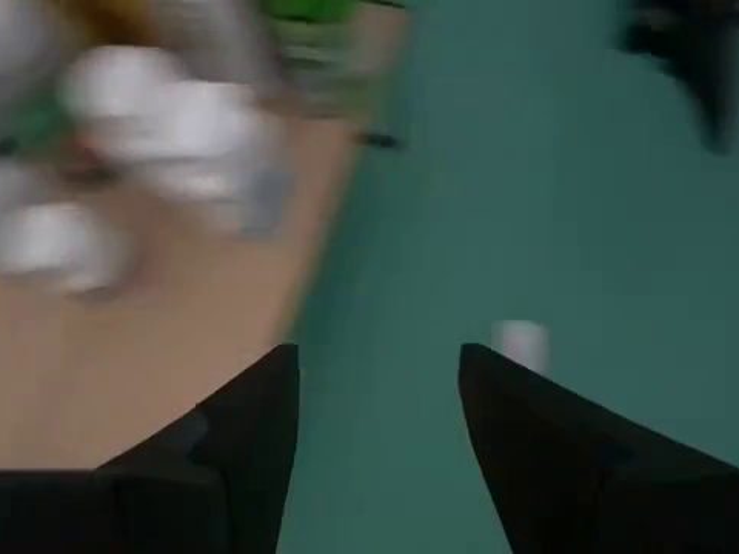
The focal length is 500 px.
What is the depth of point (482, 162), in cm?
43.4
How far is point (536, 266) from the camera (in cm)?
40.3
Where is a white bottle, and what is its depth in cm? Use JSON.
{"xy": [56, 245], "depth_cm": 22.7}
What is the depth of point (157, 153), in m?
0.235
